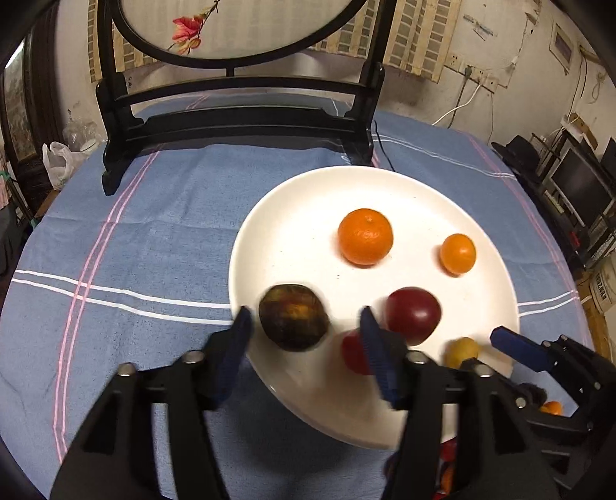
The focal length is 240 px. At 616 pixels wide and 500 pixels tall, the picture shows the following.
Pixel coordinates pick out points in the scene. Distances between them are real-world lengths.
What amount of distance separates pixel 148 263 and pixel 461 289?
0.291 meters

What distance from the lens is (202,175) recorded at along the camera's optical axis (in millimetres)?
248

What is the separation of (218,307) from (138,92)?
0.290 m

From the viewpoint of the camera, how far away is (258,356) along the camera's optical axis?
116 mm

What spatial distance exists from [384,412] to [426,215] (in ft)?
0.661

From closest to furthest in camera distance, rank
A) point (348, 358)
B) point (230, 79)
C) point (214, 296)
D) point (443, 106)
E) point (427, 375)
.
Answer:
point (427, 375) → point (348, 358) → point (214, 296) → point (230, 79) → point (443, 106)

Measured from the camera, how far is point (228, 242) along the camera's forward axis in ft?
0.664

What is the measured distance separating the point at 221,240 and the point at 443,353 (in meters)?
0.212

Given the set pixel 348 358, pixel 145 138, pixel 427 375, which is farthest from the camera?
pixel 145 138

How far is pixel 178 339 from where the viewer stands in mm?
145

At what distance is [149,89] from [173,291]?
0.840 ft

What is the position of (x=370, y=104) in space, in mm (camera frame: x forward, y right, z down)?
(246, 83, -187)

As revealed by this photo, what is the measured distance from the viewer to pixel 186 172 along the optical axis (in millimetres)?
249

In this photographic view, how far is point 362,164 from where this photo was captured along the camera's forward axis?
10.82 inches

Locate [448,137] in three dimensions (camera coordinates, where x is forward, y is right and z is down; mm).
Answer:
(444, 346, -279)

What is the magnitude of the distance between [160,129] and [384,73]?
294mm

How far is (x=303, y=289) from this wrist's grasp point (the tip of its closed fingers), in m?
0.019

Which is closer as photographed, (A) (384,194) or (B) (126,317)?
(B) (126,317)

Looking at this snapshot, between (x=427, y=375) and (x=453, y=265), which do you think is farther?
(x=453, y=265)

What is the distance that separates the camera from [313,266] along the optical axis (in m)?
0.191

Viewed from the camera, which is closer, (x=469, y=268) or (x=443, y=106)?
(x=469, y=268)

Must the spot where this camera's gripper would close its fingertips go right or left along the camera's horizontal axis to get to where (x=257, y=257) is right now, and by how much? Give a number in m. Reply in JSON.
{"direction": "left", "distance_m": 0.034}

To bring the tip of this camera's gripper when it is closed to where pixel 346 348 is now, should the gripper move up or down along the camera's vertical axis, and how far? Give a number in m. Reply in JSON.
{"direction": "down", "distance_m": 0.022}

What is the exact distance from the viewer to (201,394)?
0.061 meters

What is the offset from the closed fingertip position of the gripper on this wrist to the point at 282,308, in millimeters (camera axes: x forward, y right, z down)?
(4, -13, -3)

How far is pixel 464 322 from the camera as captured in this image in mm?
171

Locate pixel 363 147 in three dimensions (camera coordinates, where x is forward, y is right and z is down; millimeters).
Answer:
(265, 73, -130)
